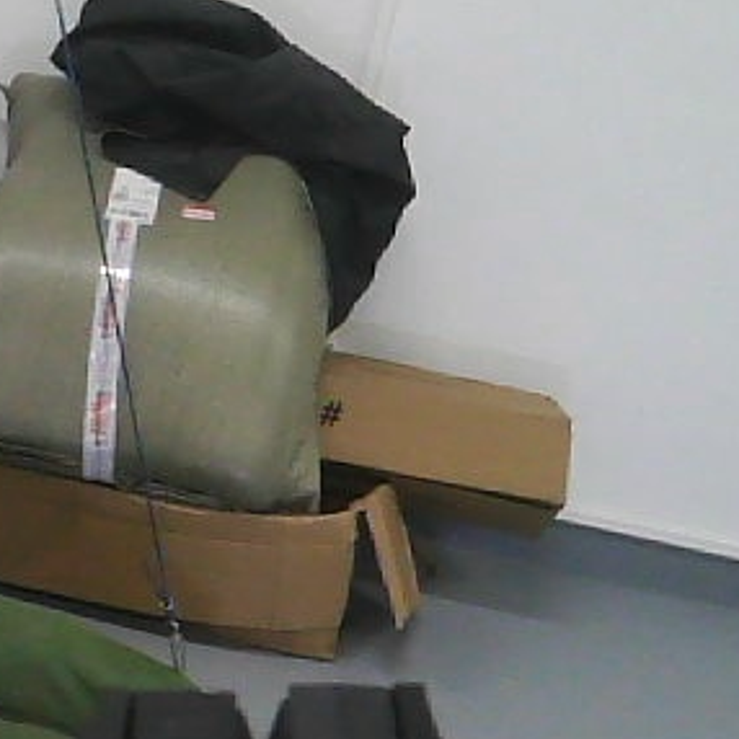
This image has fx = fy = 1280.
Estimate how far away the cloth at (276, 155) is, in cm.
205.4
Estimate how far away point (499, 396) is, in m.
2.254
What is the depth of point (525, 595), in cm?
239.1
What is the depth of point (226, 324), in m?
1.873
